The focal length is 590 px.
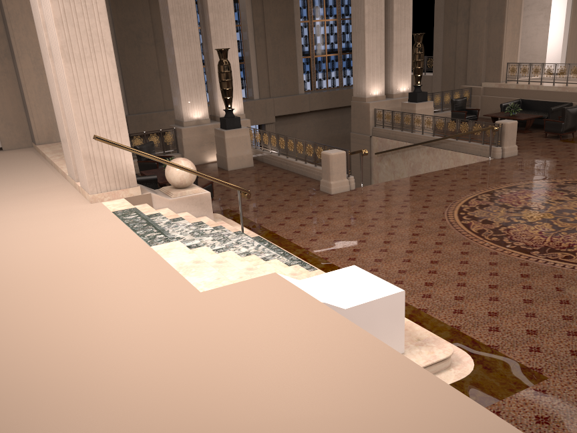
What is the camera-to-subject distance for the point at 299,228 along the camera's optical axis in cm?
1007

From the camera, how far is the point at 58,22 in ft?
26.3

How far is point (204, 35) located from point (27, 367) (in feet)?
43.2

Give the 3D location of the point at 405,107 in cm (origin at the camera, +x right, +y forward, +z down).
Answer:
(343, 1769, -316)

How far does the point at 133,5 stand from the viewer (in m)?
21.0

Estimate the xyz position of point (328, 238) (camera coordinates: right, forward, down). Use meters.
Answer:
(0.65, 9.46, 0.35)

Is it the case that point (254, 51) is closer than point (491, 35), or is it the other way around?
point (491, 35)

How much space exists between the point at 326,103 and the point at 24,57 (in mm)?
14136

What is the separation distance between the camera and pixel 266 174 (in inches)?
561

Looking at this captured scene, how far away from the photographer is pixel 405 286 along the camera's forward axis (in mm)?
7433

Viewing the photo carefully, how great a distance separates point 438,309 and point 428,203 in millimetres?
4483

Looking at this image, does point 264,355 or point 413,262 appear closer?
point 264,355

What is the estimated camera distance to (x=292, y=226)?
33.5 feet

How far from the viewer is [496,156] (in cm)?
1417

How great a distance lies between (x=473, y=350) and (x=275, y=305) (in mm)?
2259

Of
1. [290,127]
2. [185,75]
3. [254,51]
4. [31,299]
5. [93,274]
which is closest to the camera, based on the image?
[31,299]

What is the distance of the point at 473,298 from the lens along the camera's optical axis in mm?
6976

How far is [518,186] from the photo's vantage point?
38.5 ft

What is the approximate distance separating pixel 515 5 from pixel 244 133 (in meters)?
10.5

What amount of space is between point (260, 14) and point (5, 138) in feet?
40.5

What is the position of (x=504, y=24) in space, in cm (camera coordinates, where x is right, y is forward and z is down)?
(684, 1942, -602)

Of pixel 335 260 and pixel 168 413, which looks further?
pixel 335 260

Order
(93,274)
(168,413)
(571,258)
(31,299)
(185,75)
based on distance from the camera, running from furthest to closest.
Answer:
(185,75) → (571,258) → (93,274) → (31,299) → (168,413)
